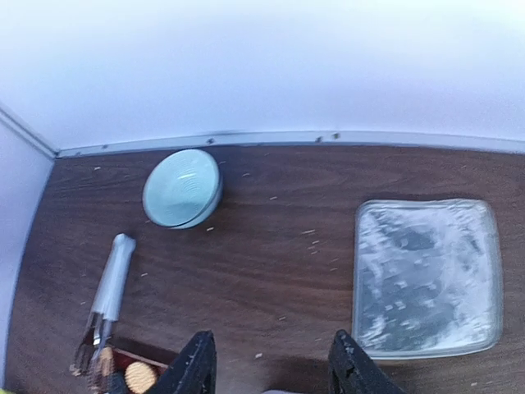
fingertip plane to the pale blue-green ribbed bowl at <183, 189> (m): 0.294
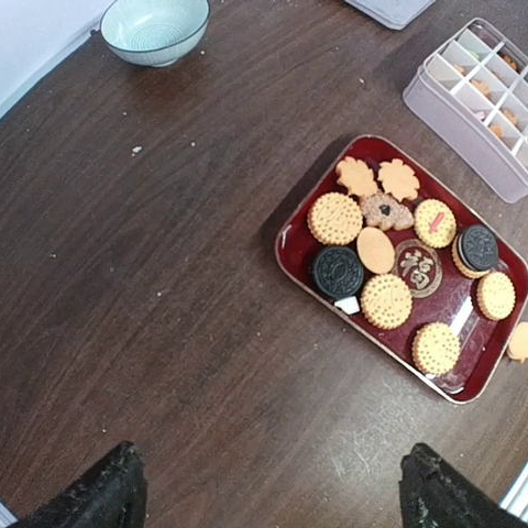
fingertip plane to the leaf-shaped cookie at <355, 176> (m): 0.266
